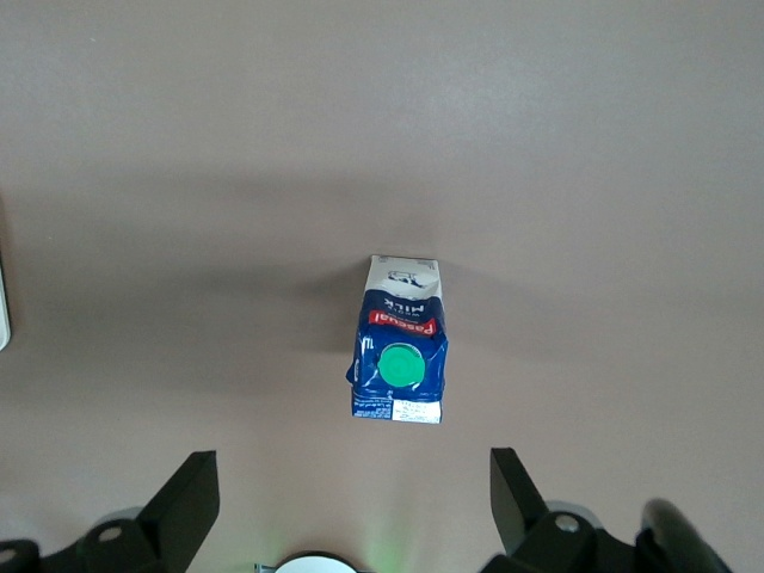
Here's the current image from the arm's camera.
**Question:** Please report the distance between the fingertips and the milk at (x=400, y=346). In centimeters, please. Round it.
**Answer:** About 19 cm.

